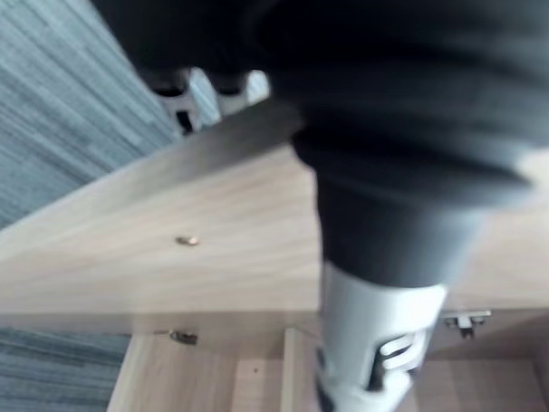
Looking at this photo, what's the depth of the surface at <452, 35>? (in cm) 3.6 centimetres.
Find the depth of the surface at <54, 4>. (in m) 0.699 metres.
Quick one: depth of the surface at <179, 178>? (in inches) 3.8 inches.
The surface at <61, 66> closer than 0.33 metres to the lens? No.
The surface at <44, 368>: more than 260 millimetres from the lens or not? Yes.
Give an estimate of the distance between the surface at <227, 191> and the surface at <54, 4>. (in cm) 95.8 centimetres.
